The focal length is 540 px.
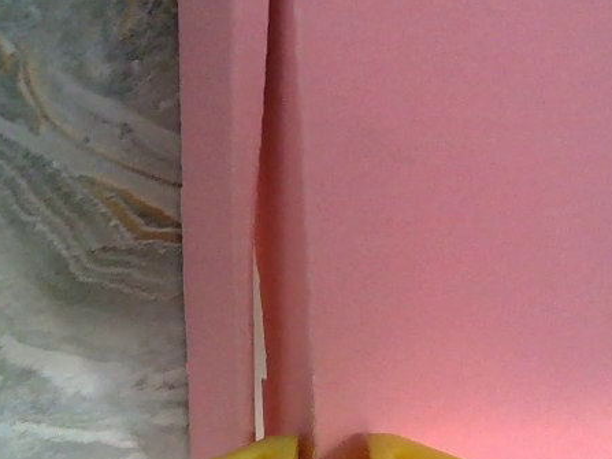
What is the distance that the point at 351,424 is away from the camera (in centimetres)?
9.9

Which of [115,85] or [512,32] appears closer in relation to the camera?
[115,85]

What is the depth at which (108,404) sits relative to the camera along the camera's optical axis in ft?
0.359

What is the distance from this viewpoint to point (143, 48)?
9.5 cm

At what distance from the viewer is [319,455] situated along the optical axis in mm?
93

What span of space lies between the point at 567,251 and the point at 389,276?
0.182ft

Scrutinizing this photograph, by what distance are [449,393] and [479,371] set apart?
0.010 m

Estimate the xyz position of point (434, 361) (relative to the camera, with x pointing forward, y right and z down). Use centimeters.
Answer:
(11.3, 2.8, 2.8)

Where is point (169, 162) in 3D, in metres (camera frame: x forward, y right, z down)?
(0.103, -0.026, -0.013)

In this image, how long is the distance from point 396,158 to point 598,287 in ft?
0.235

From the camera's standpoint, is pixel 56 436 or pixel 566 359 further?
pixel 566 359

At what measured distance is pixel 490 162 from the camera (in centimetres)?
12.9

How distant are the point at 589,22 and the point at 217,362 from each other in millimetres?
131

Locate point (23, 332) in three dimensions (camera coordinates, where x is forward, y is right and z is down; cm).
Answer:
(9.6, -5.0, 1.8)

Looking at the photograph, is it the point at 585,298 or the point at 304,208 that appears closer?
the point at 304,208

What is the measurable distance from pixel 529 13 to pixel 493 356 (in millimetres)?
84

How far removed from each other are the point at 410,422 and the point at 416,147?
5.8 cm

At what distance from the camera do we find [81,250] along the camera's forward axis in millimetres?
98

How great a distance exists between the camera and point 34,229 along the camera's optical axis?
93mm

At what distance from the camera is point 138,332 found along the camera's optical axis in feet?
0.359

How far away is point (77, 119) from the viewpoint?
9.2 cm
